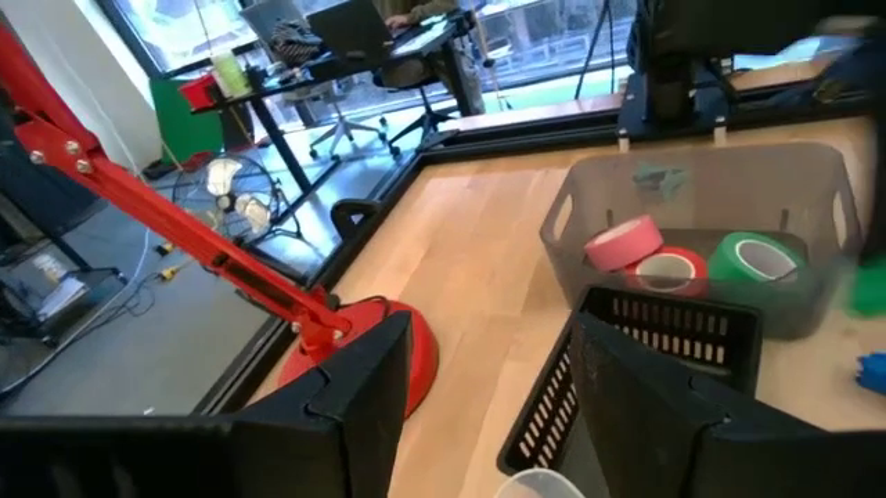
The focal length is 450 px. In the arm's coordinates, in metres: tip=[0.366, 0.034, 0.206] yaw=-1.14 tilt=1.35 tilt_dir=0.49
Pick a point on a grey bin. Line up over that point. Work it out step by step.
Grey bin: pixel (770, 191)
Where the gripper would land: below the picture
Error right in the picture ≈ 0.227 m
Error up in the picture ≈ 0.259 m
Picture right, in the arm's axes = (cos(yaw), sin(yaw)) = (cos(-1.14), sin(-1.14)) = (0.418, -0.909)
Picture up, in the arm's axes = (-sin(yaw), cos(yaw)) = (0.909, 0.418)
Move = error right · picture right + error up · picture up = 0.227 · (0.418, -0.909) + 0.259 · (0.909, 0.418) = (0.330, -0.098) m
New position = tip + move = (0.366, 0.034) + (0.330, -0.098) = (0.696, -0.064) m
Length of the move = √(0.330² + (-0.098)²) = 0.344 m
Lined up before moving (within 0.02 m)? 0.344 ≥ 0.02, so no
